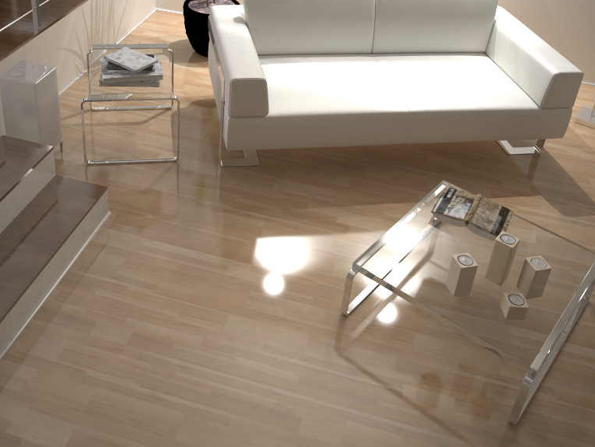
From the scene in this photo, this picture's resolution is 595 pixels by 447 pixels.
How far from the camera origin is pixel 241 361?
8.35ft

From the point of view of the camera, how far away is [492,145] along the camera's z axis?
384 centimetres

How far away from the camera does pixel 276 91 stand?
3283 millimetres

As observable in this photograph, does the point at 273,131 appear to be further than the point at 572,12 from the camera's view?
No

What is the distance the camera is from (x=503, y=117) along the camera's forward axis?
3.42 metres

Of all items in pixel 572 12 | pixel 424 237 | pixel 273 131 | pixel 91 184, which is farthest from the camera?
pixel 572 12

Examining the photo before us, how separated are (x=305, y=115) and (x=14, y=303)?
1.49 m

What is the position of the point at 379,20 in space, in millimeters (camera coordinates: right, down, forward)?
(457, -1097, 3621)

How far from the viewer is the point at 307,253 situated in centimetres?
301

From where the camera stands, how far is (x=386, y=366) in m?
2.60

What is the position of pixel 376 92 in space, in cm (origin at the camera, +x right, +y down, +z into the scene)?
(40, -65, 336)

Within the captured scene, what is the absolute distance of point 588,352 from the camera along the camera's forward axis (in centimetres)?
276

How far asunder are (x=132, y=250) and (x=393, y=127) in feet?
4.46

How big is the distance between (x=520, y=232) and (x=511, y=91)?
3.23 ft

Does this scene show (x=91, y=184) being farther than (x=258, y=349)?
Yes

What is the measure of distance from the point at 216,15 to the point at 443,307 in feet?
6.38

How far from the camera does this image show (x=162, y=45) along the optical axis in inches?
140

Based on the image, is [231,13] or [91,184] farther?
[231,13]

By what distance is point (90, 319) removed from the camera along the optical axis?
2.61 metres

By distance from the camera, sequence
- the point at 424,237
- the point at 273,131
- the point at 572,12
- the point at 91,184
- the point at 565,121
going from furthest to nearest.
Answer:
the point at 572,12
the point at 565,121
the point at 273,131
the point at 91,184
the point at 424,237

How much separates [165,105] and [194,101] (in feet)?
0.60

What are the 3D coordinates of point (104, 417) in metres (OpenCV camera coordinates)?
(-0.62, 0.61, 2.32)

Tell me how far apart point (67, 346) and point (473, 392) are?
1430 mm
